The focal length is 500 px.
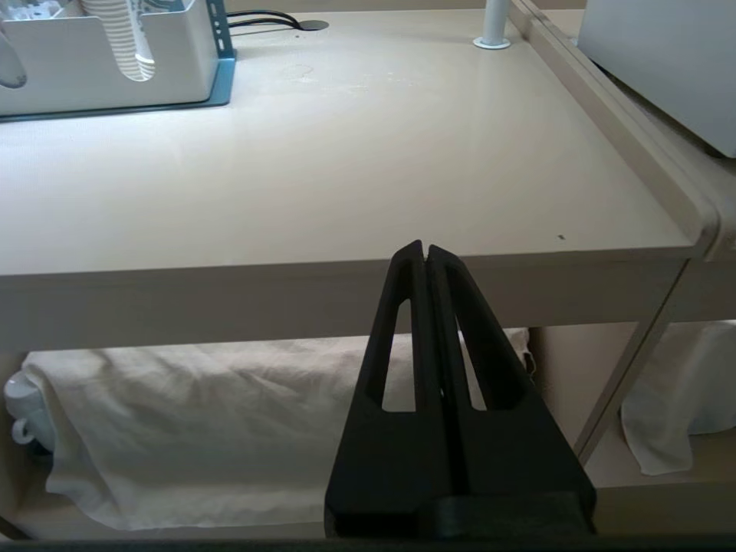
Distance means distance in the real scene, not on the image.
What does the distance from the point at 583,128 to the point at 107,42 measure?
520 millimetres

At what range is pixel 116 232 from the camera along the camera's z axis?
1.403ft

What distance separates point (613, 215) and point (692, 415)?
491 millimetres

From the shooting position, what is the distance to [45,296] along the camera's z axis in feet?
1.34

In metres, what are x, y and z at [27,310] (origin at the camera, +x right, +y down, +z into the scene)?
(-0.279, 0.029, 0.418)

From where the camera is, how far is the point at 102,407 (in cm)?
70.5

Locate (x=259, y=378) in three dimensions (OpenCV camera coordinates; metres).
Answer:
(-0.151, 0.143, 0.702)

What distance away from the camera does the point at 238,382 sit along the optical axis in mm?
704

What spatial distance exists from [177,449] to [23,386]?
221mm

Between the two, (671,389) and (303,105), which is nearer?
(303,105)

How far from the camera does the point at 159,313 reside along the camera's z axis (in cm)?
42.4

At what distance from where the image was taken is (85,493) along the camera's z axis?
0.73 m

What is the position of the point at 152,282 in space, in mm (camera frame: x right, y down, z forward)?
(-170, 5, 401)

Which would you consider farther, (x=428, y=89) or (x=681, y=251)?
(x=428, y=89)

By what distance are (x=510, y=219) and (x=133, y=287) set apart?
0.31 metres

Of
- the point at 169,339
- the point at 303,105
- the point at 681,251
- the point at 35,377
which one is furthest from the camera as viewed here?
the point at 35,377

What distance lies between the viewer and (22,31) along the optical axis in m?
0.53

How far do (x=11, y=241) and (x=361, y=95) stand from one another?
15.61 inches

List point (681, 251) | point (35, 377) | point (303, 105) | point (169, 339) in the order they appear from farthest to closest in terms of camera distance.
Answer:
point (35, 377)
point (303, 105)
point (169, 339)
point (681, 251)

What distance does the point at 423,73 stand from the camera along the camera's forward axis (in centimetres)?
66.6

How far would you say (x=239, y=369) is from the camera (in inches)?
27.67

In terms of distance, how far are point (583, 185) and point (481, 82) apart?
247 millimetres

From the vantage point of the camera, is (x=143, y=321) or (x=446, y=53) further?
(x=446, y=53)
